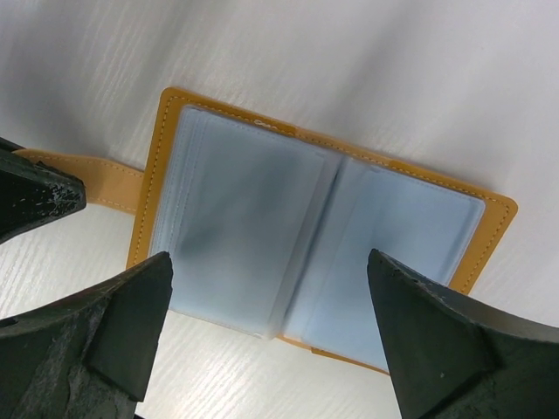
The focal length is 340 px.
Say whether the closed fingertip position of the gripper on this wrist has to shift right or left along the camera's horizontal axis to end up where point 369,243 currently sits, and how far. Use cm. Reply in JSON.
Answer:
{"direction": "right", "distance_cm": 4.4}

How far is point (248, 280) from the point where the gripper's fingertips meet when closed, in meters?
0.02

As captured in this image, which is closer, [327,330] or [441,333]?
[441,333]

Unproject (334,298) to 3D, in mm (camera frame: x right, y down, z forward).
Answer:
(26, 41, 162)

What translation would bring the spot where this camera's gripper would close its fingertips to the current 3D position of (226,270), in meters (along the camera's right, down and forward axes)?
(-0.021, 0.007, 0.011)

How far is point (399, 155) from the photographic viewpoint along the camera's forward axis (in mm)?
151

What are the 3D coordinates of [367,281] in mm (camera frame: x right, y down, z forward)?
(41, 32, 159)

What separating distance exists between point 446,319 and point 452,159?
0.09 metres

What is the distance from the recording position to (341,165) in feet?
0.47

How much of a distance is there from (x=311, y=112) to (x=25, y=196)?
4.58 inches

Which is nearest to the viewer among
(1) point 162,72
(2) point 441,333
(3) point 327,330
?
(2) point 441,333

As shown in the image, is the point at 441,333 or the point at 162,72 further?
the point at 162,72

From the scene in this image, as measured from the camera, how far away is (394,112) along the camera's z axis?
0.15 meters

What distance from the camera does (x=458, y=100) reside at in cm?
14.4

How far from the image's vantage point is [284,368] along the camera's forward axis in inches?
7.38

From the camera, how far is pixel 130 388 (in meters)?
0.10

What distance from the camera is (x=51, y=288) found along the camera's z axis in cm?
17.5

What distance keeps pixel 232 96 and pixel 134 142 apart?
49mm

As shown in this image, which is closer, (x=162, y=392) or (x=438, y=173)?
(x=438, y=173)

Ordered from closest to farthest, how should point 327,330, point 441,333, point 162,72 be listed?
1. point 441,333
2. point 162,72
3. point 327,330

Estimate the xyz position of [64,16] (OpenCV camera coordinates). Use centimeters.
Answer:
(-8.7, -8.0, 13.7)

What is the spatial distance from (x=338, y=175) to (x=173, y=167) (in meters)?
0.07

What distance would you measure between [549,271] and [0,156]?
23.8 centimetres

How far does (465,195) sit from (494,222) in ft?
0.07

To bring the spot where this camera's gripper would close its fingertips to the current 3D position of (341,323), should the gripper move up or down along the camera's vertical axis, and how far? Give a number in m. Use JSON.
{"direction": "down", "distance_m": 0.034}

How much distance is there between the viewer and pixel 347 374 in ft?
0.62

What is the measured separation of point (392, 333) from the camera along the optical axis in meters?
0.12
